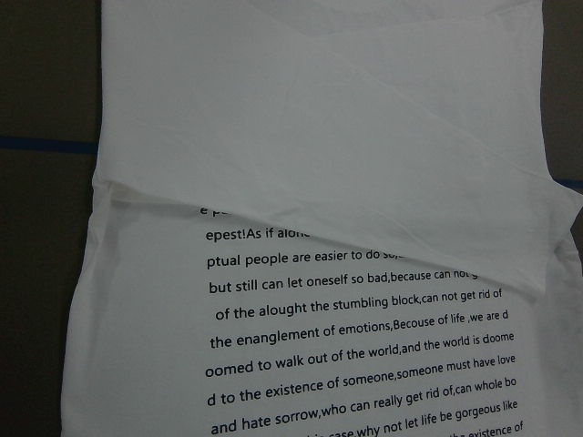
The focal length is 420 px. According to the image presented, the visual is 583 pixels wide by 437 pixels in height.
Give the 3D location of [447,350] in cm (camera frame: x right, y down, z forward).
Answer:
(15.3, 12.7, 41.5)

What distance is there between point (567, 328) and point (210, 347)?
38.8cm

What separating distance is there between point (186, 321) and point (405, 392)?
0.213m

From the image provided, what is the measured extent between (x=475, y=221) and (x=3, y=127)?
0.445 m

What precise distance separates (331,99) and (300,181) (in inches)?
3.63

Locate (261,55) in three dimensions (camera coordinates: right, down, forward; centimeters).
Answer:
(-2.9, -15.8, 40.6)

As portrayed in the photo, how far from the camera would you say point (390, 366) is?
0.395 meters

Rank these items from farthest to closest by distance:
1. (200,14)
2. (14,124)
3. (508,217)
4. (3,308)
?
(508,217)
(200,14)
(14,124)
(3,308)

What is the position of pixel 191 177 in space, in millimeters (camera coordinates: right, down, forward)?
(-87, -38, 369)

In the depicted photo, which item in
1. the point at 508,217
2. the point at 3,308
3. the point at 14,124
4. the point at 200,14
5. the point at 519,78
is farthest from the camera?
the point at 519,78

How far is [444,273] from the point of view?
16.88 inches

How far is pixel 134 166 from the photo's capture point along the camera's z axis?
356mm

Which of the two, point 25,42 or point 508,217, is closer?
point 25,42

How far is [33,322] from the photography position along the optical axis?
31.6cm

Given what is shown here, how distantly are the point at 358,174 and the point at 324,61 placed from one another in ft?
0.391

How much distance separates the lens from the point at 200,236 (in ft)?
1.191

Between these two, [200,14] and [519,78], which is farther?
[519,78]

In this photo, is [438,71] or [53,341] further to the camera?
[438,71]

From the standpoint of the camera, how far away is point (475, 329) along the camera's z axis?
1.409ft

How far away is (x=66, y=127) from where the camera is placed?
34.5 cm

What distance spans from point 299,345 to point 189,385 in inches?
3.83

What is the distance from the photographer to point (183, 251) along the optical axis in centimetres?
35.7

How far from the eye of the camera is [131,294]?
1.113ft
